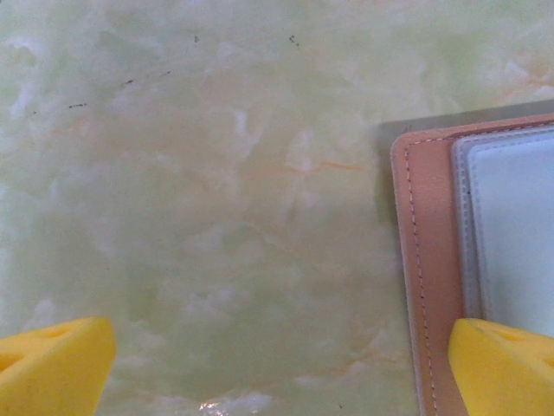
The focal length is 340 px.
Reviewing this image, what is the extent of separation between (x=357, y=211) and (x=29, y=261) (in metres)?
0.10

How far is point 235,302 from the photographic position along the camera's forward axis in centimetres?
10.0

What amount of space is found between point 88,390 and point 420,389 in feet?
0.29

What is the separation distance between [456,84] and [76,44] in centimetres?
11.4

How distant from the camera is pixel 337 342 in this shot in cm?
9.9

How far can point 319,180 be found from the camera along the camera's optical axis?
0.10 m

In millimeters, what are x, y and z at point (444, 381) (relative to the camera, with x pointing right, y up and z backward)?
(48, -50, -97)

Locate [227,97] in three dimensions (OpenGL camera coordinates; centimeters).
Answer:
(-1.5, 3.3, -10.0)

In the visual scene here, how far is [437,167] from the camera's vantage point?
98mm

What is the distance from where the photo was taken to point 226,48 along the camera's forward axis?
0.10m

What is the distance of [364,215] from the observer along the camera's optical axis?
0.325 feet

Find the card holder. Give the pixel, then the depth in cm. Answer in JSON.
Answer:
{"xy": [434, 286], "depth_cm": 9.7}

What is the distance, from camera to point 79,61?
10.2 centimetres

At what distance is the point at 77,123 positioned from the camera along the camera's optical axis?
0.333 ft

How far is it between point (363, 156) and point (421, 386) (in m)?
0.07
